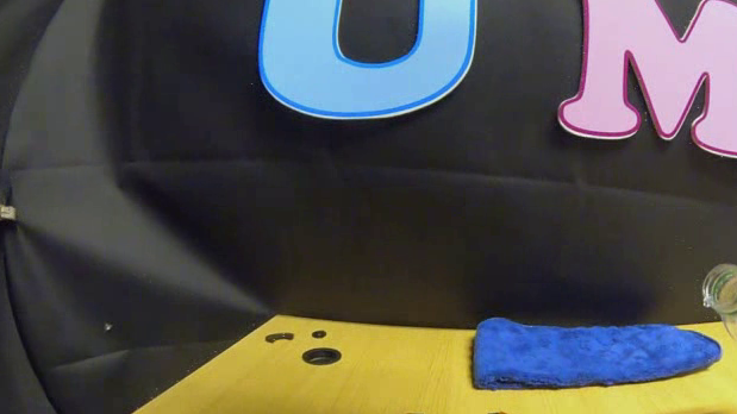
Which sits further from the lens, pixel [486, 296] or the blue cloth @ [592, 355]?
I think pixel [486, 296].
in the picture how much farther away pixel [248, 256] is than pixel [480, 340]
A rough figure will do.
By about 11 cm.
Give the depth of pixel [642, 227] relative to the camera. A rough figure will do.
Close to 41 cm.
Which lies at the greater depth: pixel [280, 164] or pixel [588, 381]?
Pixel [280, 164].
